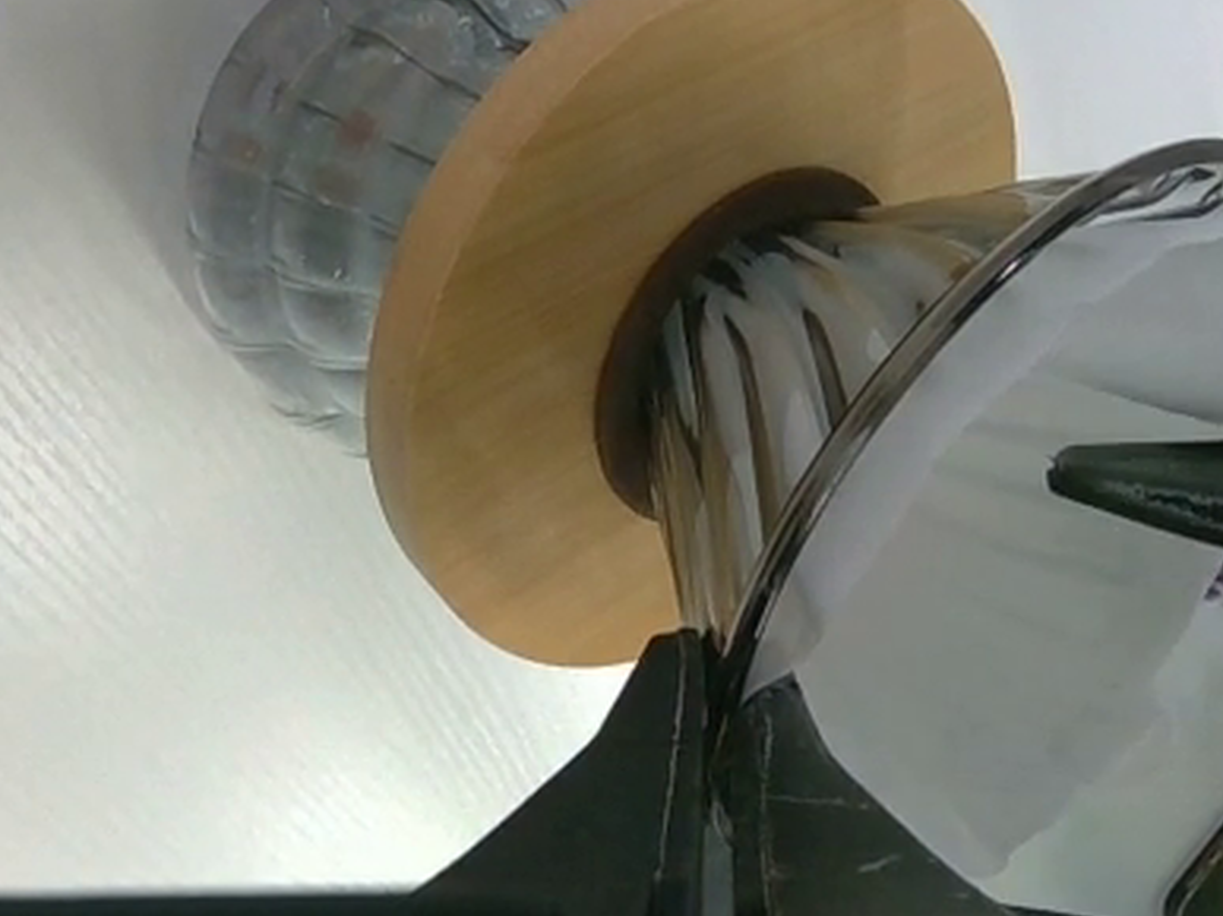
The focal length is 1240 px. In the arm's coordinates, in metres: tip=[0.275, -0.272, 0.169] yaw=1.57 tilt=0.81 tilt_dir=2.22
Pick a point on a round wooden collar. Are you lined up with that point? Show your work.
Round wooden collar: at (741, 58)
Spot straight below the gripper: (537, 541)
Error right in the picture ≈ 0.028 m
Error up in the picture ≈ 0.065 m
Picture right, in the arm's axes = (cos(yaw), sin(yaw)) = (cos(1.57), sin(1.57)) = (0.001, 1.000)
Picture up, in the arm's axes = (-sin(yaw), cos(yaw)) = (-1.000, 0.001)
Move = error right × picture right + error up × picture up = 0.028 × (0.001, 1.000) + 0.065 × (-1.000, 0.001) = (-0.065, 0.028) m
New position = tip + move = (0.275, -0.272) + (-0.065, 0.028) = (0.210, -0.244) m
Distance to move = √((-0.065)² + 0.028²) = 0.071 m
Lined up (within 0.02 m)? 0.071 ≥ 0.02, so no
